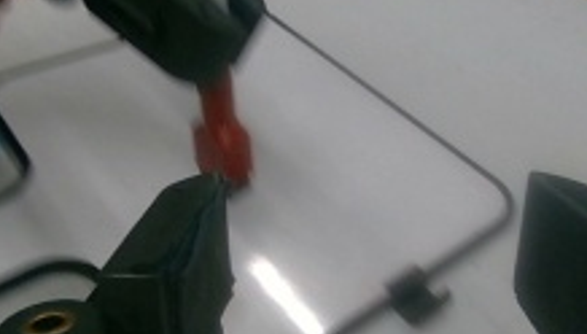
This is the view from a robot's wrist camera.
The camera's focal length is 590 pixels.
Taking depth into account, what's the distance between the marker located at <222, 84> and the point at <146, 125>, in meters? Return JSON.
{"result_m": 0.113}
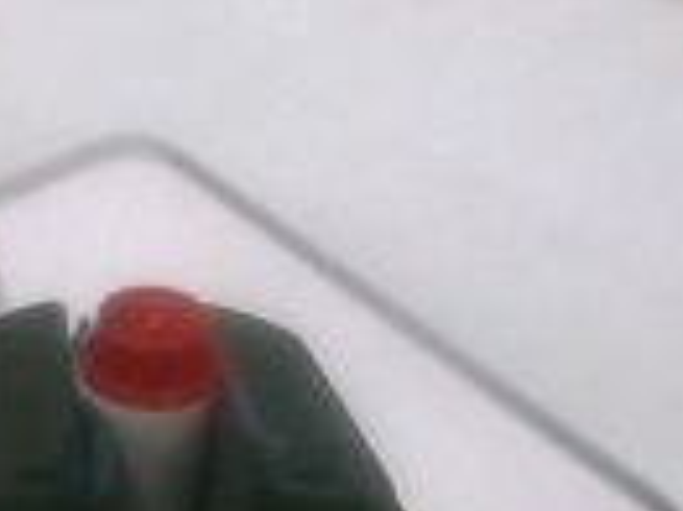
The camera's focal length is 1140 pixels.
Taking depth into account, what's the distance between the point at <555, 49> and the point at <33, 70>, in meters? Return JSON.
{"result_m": 0.178}
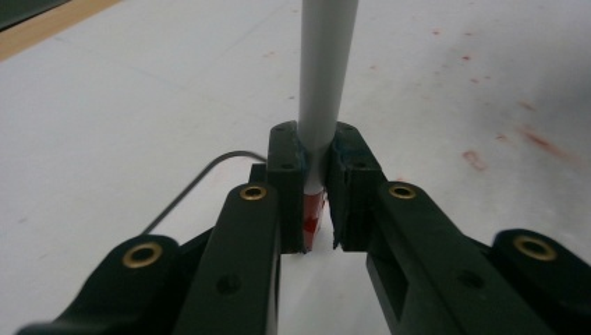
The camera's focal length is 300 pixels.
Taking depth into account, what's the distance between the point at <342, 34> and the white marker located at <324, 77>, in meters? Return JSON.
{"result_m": 0.011}
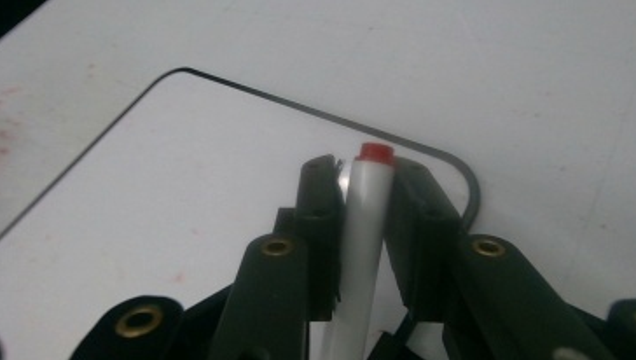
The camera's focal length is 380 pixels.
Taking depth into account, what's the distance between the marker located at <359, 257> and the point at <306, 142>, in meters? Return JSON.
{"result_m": 0.088}
